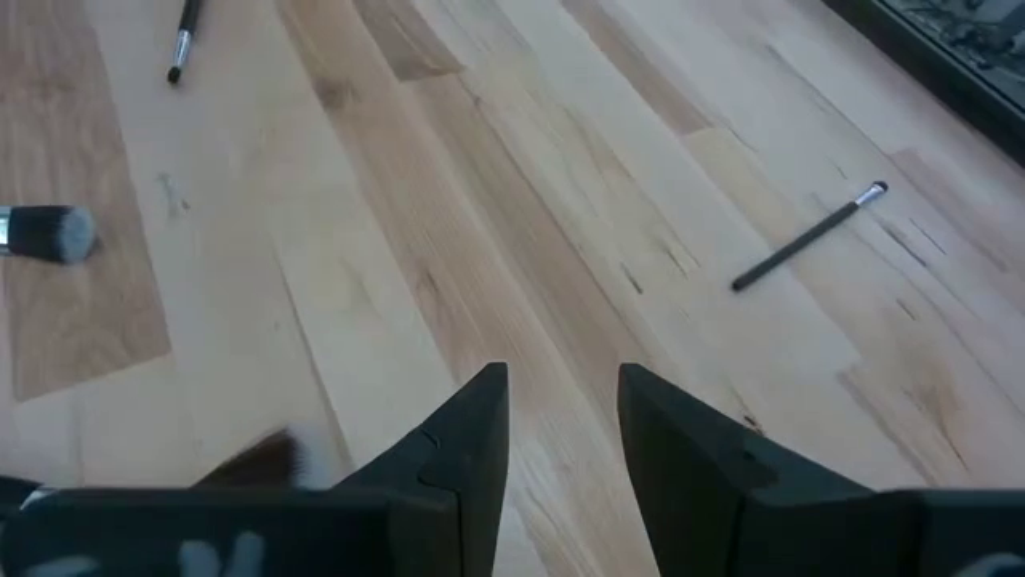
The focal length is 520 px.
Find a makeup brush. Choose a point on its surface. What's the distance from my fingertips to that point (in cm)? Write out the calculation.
Where the fingertips would meet: pixel (564, 380), depth ≈ 10.9 cm
Makeup brush: pixel (48, 233), depth ≈ 18.8 cm
Ahead = object depth - fingertip depth = 18.8 - 10.9 = 7.9 cm
Right of the fingertips ≈ -18.0 cm
Down from the fingertips ≈ -4.0 cm
Total distance = √(ahead² + right² + down²) = √(7.9² + (-18.0)² + (-4.0)²) = 20.1 cm
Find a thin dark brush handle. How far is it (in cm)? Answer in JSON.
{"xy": [841, 215], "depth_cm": 28.1}
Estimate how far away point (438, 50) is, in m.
0.297
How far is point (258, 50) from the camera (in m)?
0.271
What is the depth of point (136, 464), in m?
0.164
